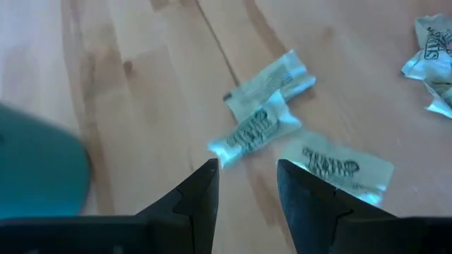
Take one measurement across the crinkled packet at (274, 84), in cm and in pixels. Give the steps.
Physical size ≈ 6.0 cm
Edge pixels: (232, 112), (305, 65)
Size in pixels = √((305 − 232)² + (112 − 65)²) = 87 px
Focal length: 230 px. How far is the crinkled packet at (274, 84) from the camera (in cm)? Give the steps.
Depth = focal length × physical size / size in pixels = 230 × 6.0 / 87 = 15.9 cm
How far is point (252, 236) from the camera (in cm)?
13.5
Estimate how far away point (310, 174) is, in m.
0.087
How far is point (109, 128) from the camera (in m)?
0.186
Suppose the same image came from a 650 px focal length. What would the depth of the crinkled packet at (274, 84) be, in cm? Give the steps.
Depth = focal length × physical size / size in pixels = 650 × 6.0 / 87 = 44.8 cm
